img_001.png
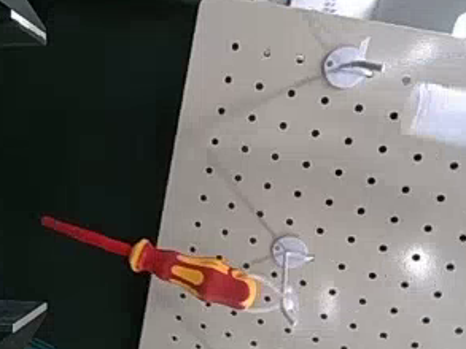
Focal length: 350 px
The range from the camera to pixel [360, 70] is 293mm.
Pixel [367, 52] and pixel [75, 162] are 313mm apart.
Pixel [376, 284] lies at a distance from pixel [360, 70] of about 199mm.
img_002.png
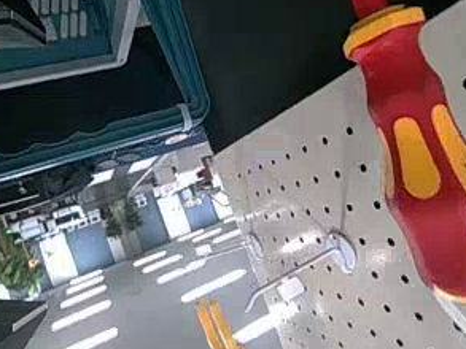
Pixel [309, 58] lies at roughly 298mm from the camera.
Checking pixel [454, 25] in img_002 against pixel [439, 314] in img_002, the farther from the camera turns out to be pixel [439, 314] in img_002.
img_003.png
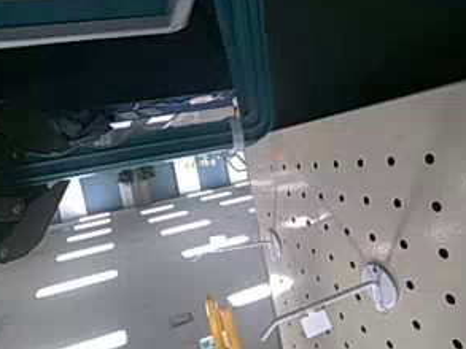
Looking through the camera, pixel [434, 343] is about 230mm away.
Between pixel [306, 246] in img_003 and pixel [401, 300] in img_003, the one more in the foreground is pixel [401, 300] in img_003.
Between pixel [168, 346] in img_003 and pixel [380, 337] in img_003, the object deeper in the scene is pixel [168, 346] in img_003.
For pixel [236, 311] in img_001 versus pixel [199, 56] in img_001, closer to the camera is pixel [199, 56] in img_001.
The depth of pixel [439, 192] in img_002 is 108mm.
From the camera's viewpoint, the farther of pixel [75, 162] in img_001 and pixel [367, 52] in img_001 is pixel [75, 162] in img_001.
